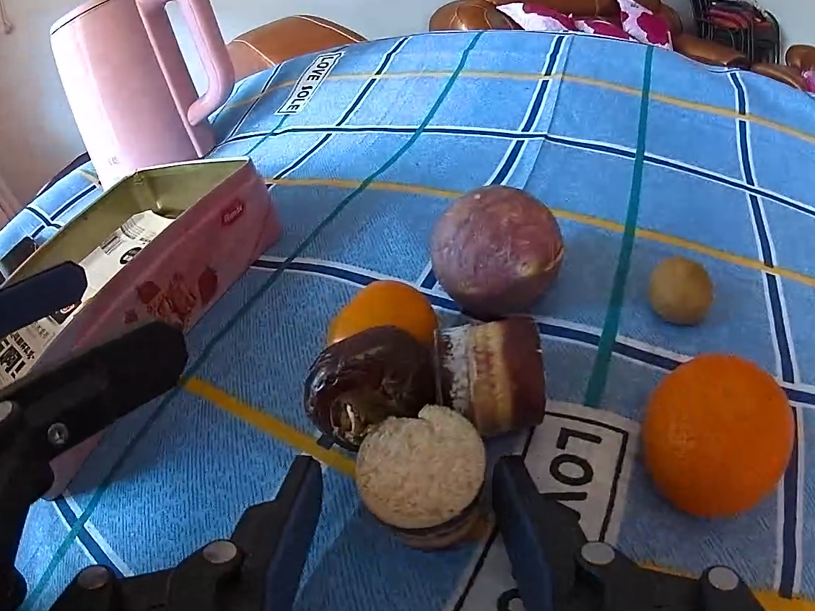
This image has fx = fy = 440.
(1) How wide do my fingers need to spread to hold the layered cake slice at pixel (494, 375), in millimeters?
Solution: 27 mm
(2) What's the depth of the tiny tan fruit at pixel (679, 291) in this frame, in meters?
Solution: 0.141 m
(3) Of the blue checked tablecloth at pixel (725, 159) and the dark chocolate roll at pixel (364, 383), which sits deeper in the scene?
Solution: The blue checked tablecloth
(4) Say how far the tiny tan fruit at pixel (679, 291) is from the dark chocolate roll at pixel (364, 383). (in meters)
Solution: 0.120 m
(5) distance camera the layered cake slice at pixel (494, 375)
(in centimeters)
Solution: 11.7 cm
